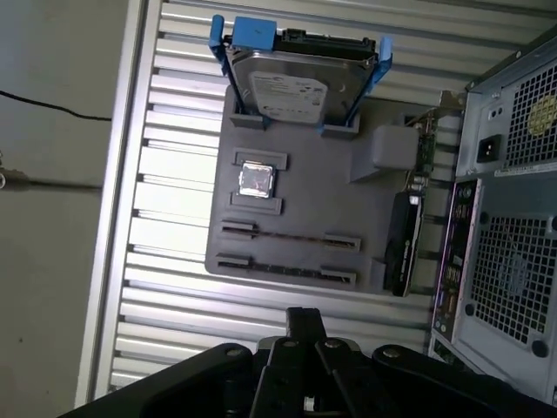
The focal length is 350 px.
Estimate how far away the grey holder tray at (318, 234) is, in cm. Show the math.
Real span ≈ 16.7 cm
Edges: (297, 284), (315, 128)
Apparent span = √((315 - 297)² + (284 - 128)²) = 157 px
Depth = focal length · real span / apparent span = 350 · 16.7 / 157 = 37.2 cm
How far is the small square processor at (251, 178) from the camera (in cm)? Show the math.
Real span ≈ 3.4 cm
Edges: (239, 177), (272, 182)
Apparent span = √((272 - 239)² + (182 - 177)²) = 33 px
Depth = focal length · real span / apparent span = 350 · 3.4 / 33 = 36.1 cm
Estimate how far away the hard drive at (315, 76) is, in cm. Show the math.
Real span ≈ 11.1 cm
Edges: (219, 62), (373, 85)
Apparent span = √((373 - 219)² + (85 - 62)²) = 156 px
Depth = focal length · real span / apparent span = 350 · 11.1 / 156 = 24.9 cm
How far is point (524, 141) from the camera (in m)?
0.287
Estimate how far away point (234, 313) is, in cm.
37.8
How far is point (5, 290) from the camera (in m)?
1.210
